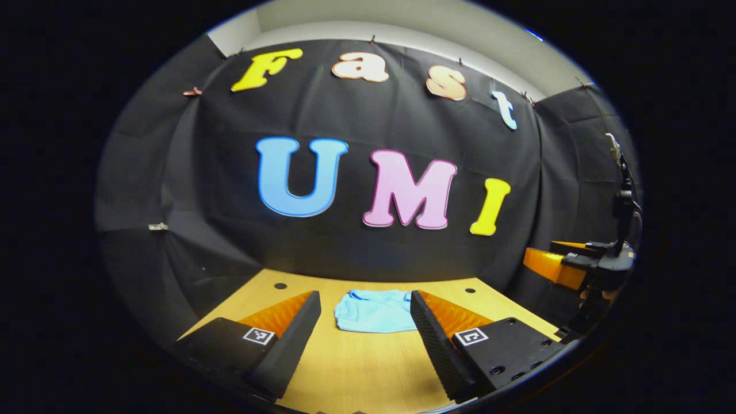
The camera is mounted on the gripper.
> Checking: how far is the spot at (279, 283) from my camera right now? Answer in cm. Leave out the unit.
63.5
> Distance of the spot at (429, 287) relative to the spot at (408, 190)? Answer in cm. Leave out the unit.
50.8
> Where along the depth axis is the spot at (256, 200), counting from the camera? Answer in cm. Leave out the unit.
59.0
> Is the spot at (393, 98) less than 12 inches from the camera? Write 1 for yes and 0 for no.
0
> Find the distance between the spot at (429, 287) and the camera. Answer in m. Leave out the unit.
0.764
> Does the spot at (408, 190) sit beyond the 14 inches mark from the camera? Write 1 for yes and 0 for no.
1
